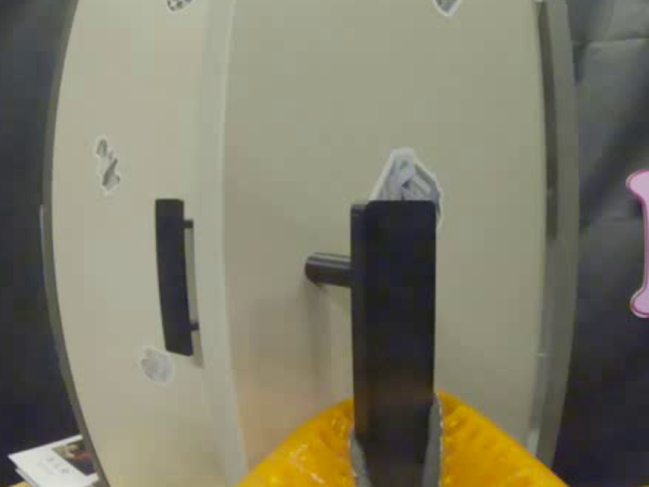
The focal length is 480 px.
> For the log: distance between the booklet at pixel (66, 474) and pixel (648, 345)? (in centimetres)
110.7 cm
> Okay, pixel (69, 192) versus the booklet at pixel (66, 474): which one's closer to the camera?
pixel (69, 192)
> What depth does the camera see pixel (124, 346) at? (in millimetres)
461 mm
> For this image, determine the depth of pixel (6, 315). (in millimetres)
959 mm
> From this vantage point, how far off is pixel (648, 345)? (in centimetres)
73.7 cm
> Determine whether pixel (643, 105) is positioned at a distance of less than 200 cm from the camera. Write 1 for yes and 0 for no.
1
